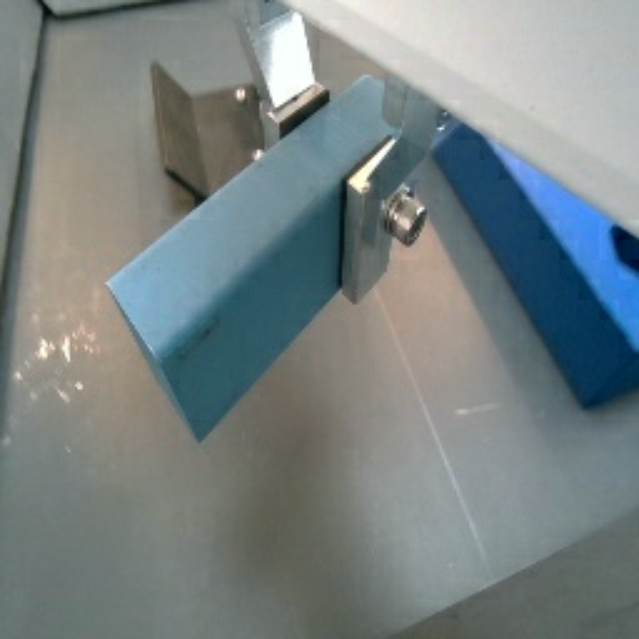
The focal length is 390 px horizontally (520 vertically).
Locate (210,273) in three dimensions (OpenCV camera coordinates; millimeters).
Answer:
(-28, -10, 109)

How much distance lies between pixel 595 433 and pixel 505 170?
0.451ft

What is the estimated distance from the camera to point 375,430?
230 millimetres

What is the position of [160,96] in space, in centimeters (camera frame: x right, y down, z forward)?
(-12.6, -14.0, 32.2)

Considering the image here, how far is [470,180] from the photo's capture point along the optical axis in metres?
0.304

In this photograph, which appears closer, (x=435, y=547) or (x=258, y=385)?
(x=435, y=547)

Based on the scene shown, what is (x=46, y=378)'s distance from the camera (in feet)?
0.797

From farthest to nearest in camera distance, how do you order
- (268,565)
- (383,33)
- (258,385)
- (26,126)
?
(26,126) → (258,385) → (268,565) → (383,33)

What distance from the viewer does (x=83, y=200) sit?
1.040 ft

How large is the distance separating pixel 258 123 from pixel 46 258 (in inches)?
7.55

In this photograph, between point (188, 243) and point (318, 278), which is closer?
point (188, 243)

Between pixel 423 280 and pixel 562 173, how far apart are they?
0.741ft

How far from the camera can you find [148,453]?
0.222 metres

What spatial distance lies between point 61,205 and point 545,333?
371 millimetres

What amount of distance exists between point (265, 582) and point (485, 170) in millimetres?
253

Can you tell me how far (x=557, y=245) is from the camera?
0.234 meters

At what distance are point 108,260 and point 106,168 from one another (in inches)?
3.40

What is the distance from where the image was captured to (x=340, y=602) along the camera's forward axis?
0.619 ft

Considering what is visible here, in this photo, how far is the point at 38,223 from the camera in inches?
12.01

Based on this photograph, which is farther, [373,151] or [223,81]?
[223,81]

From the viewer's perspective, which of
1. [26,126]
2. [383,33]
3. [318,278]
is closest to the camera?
[383,33]

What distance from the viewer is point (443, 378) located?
24.6cm

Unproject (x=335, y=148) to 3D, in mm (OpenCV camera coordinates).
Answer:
(8, -43, 130)
